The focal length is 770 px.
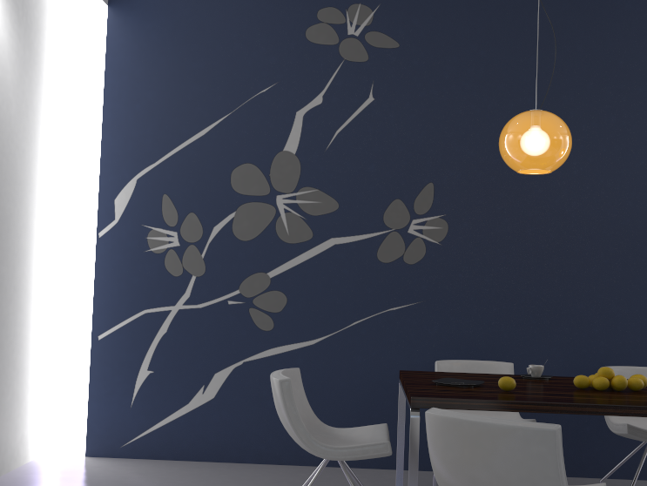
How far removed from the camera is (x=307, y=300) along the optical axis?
17.7 feet

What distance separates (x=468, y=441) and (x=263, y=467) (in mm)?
2900

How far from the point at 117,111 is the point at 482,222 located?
8.89 ft

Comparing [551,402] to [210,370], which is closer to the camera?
[551,402]

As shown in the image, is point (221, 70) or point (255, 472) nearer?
point (255, 472)

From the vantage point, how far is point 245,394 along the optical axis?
539 cm

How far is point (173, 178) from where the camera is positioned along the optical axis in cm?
551

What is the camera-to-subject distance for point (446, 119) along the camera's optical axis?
543cm

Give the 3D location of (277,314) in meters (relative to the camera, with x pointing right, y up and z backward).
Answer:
(-0.32, -0.50, -5.41)

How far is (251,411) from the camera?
5377 mm

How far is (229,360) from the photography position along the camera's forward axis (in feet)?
17.8

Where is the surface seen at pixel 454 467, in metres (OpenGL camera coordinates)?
(0.47, -0.80, -2.72)

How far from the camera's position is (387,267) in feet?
17.7

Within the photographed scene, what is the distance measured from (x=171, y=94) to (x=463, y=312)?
257 centimetres

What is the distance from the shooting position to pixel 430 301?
17.6 ft

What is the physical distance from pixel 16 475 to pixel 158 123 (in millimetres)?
2513

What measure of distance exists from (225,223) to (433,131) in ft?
5.24

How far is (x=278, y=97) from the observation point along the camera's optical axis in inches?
217

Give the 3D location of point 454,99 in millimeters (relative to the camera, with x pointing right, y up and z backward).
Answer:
(922, 1009, -5440)

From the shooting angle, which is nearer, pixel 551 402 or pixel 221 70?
pixel 551 402

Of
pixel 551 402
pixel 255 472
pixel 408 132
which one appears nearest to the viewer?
pixel 551 402

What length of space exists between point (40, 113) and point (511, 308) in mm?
3465

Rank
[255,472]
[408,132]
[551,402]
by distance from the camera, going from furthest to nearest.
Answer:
[408,132] > [255,472] > [551,402]
